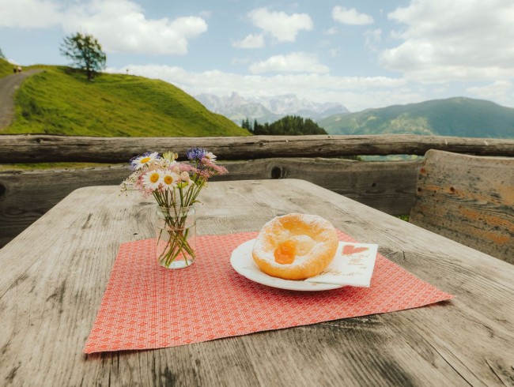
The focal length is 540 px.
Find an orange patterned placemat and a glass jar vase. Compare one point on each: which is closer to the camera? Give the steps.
Orange patterned placemat: at (229, 298), depth ≈ 70.5 cm
Glass jar vase: at (175, 236), depth ≈ 79.2 cm
Compare the depths: 70.5 < 79.2
Closer to the camera: orange patterned placemat
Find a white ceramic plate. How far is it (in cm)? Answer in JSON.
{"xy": [262, 278], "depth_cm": 72.5}
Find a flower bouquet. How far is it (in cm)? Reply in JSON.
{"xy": [173, 198], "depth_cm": 76.5}
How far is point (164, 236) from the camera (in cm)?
80.4
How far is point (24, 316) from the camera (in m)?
0.664
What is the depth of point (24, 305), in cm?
69.0
